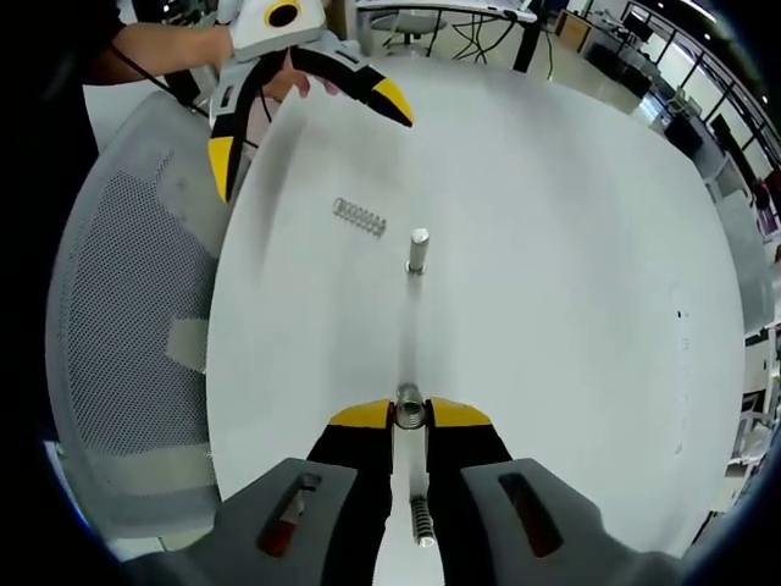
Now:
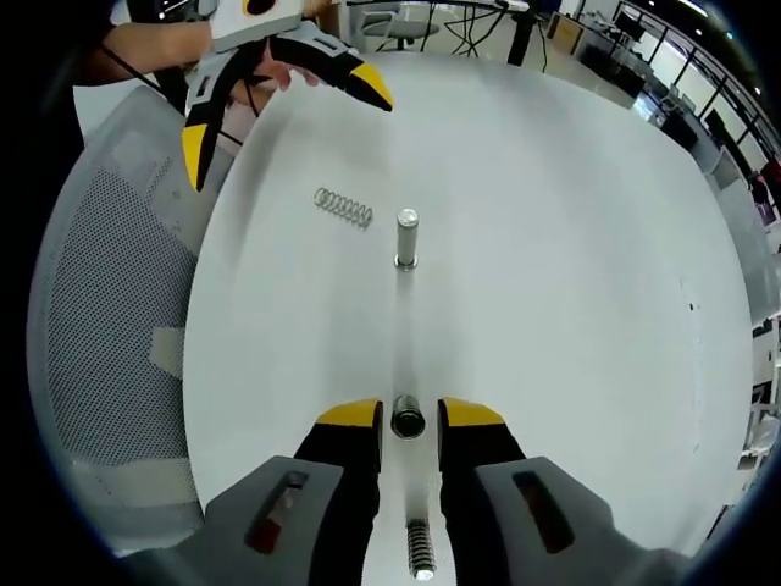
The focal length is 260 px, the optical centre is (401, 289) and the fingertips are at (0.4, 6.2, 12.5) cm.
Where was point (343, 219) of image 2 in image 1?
[358, 227]
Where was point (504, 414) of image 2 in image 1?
[491, 415]
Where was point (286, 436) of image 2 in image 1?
[299, 425]
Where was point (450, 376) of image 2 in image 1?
[450, 374]
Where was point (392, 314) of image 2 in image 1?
[400, 316]
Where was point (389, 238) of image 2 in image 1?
[401, 246]
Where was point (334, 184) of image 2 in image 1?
[351, 195]
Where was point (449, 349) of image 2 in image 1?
[450, 349]
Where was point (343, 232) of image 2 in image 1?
[358, 239]
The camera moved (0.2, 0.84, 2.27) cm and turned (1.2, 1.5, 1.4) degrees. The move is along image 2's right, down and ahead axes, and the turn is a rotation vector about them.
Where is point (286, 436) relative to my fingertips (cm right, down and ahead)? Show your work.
Same point in image 1: (299, 425)
Lens distortion: too large to triangulate
Estimated depth ≈ 14.7 cm
Right of the camera ≈ -8.0 cm
Down from the camera ≈ 10.3 cm
Offset = (right, down, depth) - fingertips = (-8.0, 10.3, 14.7) - (0.4, 6.2, 12.5) = (-8.4, 4.1, 2.2) cm
If I closed now, would that point be between the fingertips? no
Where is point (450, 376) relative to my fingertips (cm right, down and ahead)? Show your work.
Same point in image 1: (450, 374)
Lens distortion: small
With the camera's turn undone = (450, 374) rotated by (-1.2, -1.5, -1.4) degrees = (445, 379)
Disparity in x = 445 - 450 = -5 px, too small to triangulate
Estimated depth ≈ 16.3 cm
Right of the camera ≈ 3.3 cm
Down from the camera ≈ 5.8 cm
Offset = (right, down, depth) - fingertips = (3.3, 5.8, 16.3) - (0.4, 6.2, 12.5) = (2.9, -0.4, 3.8) cm
If I closed now, would that point be between the fingertips? no
